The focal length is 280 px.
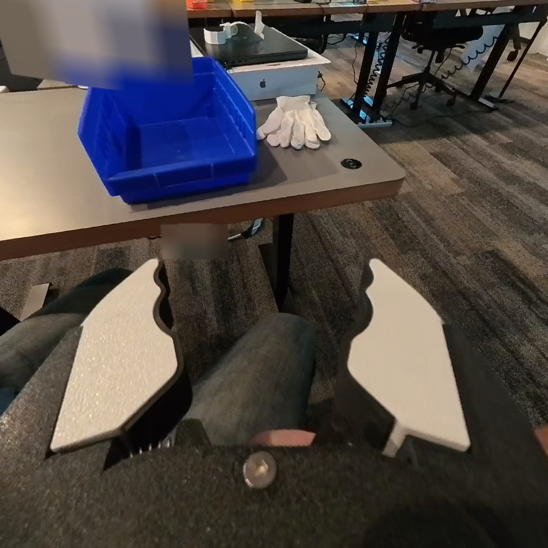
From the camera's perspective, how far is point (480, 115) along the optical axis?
2575 mm

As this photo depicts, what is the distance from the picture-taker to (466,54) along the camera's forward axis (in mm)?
2509

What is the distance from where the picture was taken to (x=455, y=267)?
1383 millimetres

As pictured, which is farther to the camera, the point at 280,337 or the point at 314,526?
the point at 280,337

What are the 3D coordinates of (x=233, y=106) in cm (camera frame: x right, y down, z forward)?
(-6.8, -26.9, 44.8)

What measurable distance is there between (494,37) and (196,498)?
3.673m

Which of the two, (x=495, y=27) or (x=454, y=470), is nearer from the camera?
(x=454, y=470)

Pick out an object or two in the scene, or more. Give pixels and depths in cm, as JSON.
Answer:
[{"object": "grey table", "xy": [27, 172], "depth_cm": 44.6}, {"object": "empty blue bin", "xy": [170, 144], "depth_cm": 51.5}, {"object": "white box", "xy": [274, 81], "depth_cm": 62.9}]

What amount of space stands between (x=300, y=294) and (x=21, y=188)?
3.297ft

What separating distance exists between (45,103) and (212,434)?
79.9 cm

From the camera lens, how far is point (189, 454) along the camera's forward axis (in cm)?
5.2

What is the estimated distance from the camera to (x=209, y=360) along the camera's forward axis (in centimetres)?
105.6

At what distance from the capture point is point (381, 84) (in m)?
2.416

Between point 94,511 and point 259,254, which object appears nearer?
point 94,511

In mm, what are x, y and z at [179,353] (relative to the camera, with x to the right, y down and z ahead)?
(-27, 22, 77)

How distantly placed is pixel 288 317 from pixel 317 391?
624mm

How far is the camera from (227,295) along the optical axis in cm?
125.0

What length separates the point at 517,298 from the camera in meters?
1.275
